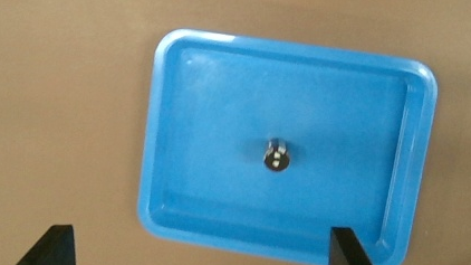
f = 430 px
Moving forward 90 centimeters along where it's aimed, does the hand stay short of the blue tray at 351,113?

No.

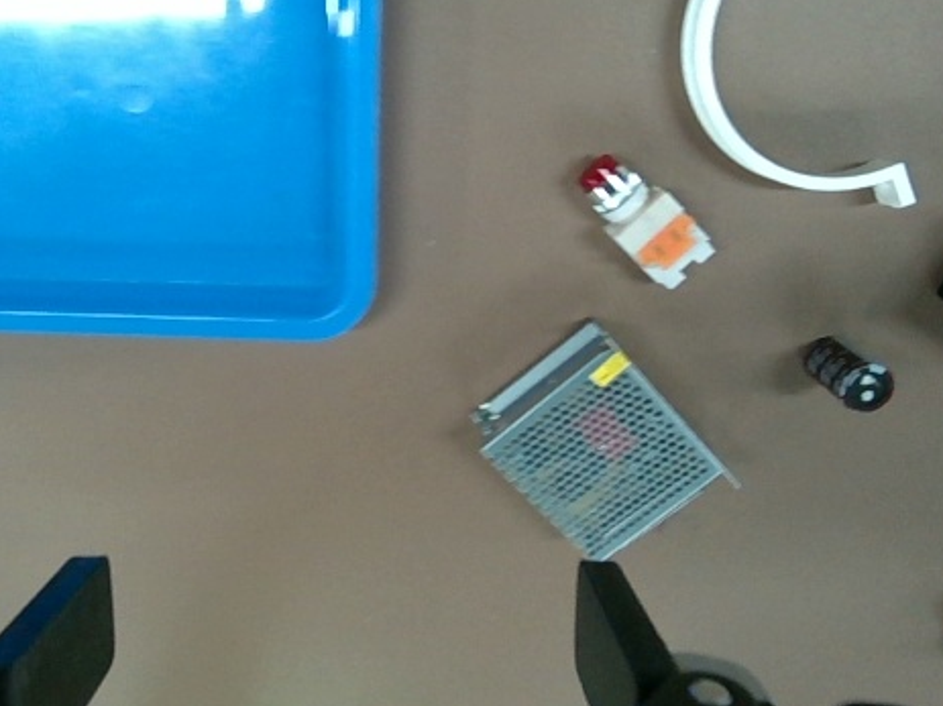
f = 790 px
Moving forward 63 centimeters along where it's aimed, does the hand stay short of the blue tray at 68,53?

No.

